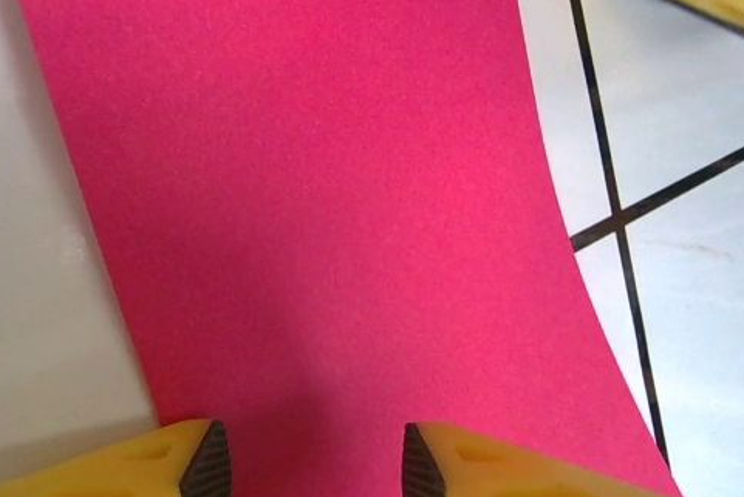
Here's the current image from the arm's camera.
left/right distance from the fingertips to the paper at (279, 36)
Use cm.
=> left: 0.6
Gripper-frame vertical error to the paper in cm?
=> up: 5.6
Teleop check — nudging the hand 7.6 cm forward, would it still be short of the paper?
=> no
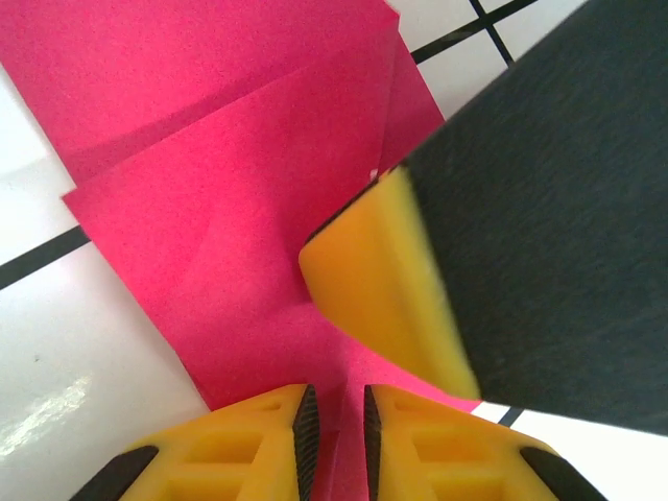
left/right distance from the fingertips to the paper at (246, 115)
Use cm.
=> left: 2.2
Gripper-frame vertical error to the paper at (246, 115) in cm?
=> up: 5.8
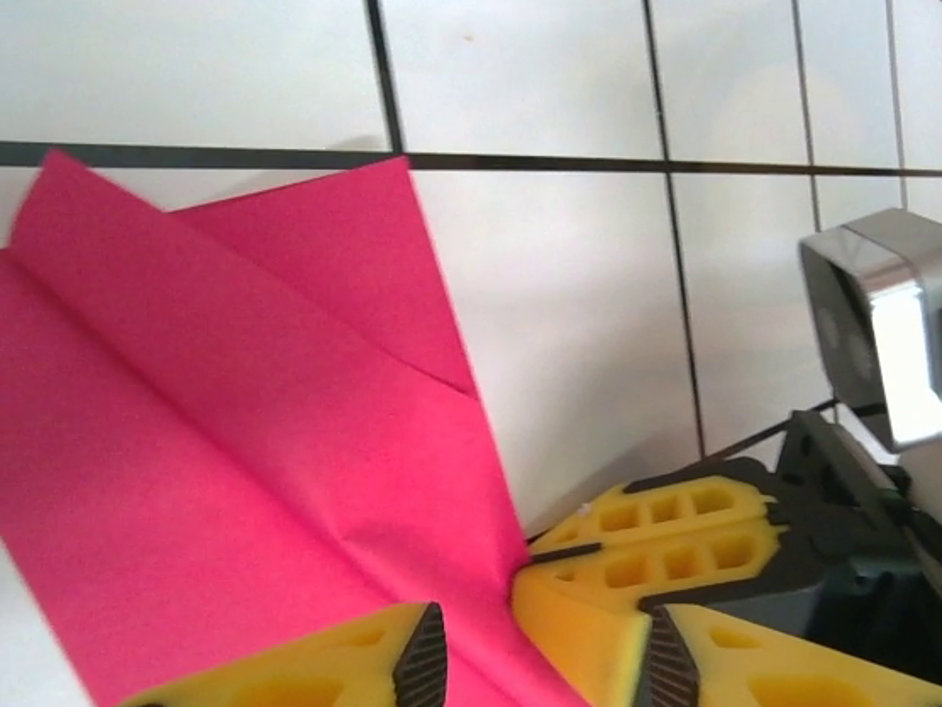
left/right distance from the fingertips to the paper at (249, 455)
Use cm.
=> left: 5.7
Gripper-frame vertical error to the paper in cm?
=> up: 0.5
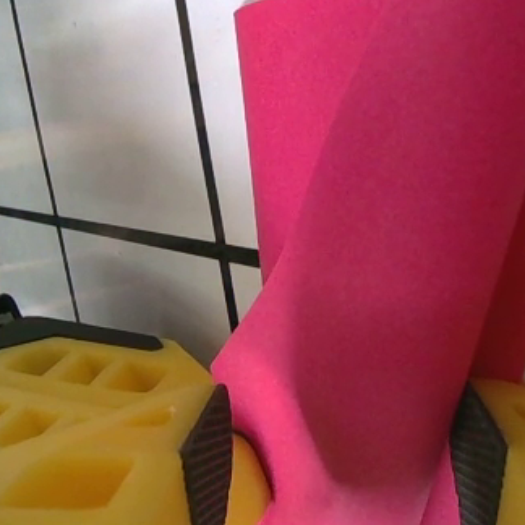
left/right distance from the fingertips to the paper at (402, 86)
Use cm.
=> right: 0.7
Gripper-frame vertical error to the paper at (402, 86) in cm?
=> up: 4.9
